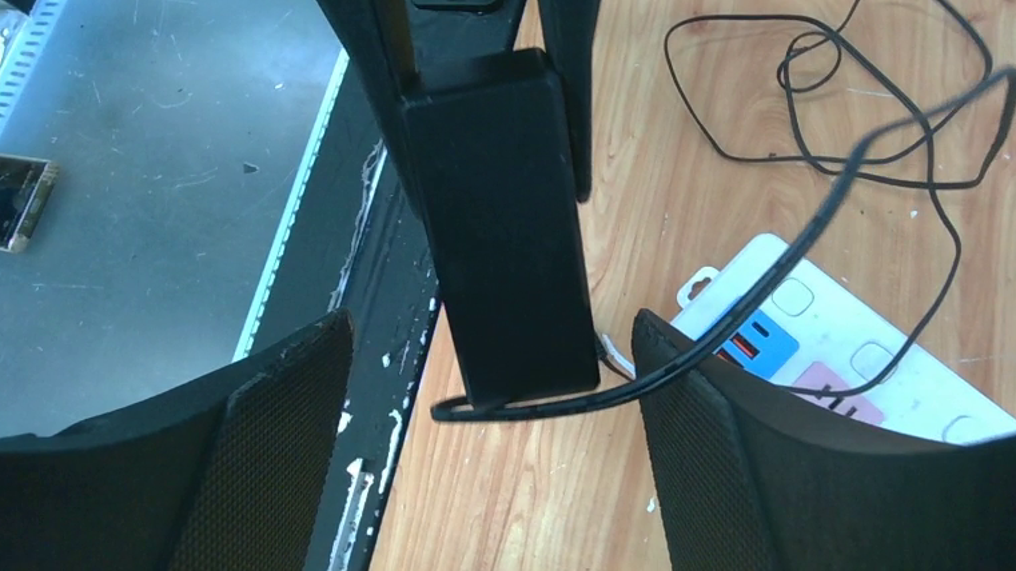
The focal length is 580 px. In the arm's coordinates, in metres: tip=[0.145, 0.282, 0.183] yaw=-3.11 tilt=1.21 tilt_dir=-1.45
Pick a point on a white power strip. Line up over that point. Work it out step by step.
White power strip: pixel (925, 404)
Where the gripper would land: (491, 322)
Error right in the picture ≈ 0.147 m
Error up in the picture ≈ -0.015 m
Picture right, in the arm's axes = (cos(yaw), sin(yaw)) = (cos(-3.11), sin(-3.11)) = (-1.000, -0.032)
Picture up, in the arm's axes = (-sin(yaw), cos(yaw)) = (0.032, -1.000)
Move = error right × picture right + error up × picture up = 0.147 × (-1.000, -0.032) + (-0.015) × (0.032, -1.000) = (-0.147, 0.010) m
New position = tip + move = (0.145, 0.282) + (-0.147, 0.010) = (-0.002, 0.292) m
Distance to move = √((-0.147)² + 0.010²) = 0.147 m
Lined up before the move (within 0.02 m)? 0.147 ≥ 0.02, so no
